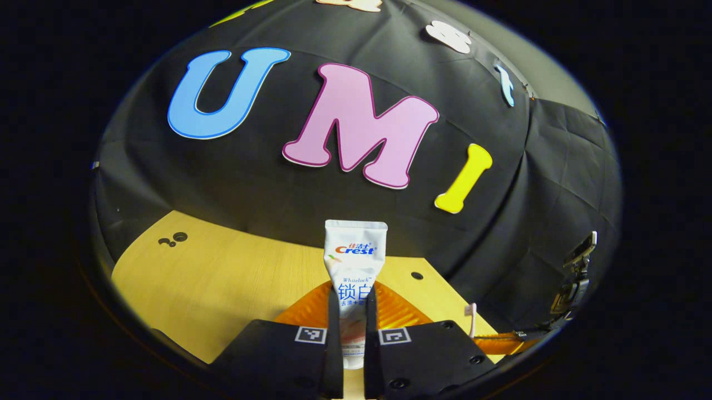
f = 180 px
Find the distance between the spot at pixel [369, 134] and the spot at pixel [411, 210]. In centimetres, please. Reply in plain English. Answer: Close to 31.6 centimetres.
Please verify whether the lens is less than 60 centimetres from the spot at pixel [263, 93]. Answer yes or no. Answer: Yes
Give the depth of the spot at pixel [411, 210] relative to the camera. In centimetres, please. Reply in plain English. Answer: Roughly 57.4 centimetres.
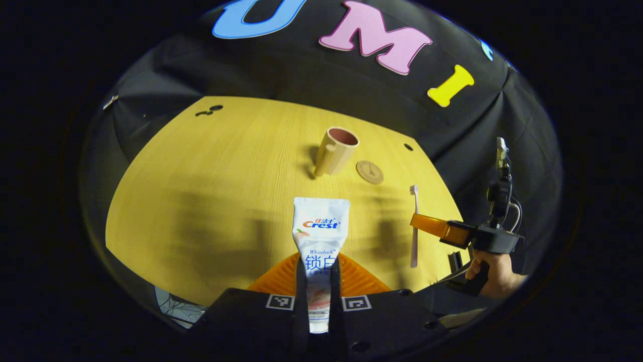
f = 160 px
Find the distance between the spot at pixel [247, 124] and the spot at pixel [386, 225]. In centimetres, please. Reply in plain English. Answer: Close to 49.2 centimetres.
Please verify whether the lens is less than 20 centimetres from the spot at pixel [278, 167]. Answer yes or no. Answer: No
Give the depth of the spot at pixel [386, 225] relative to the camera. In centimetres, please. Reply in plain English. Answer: Roughly 34.3 centimetres.
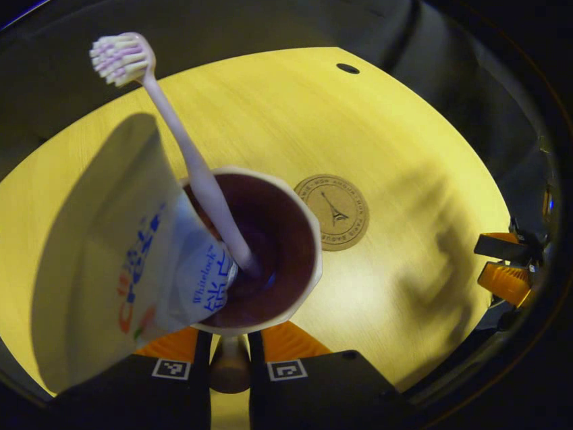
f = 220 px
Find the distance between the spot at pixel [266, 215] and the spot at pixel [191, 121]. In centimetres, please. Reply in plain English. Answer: Close to 22.5 centimetres.
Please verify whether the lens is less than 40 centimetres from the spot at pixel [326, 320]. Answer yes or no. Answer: Yes
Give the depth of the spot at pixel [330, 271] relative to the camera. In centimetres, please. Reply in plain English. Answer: Roughly 21.1 centimetres.
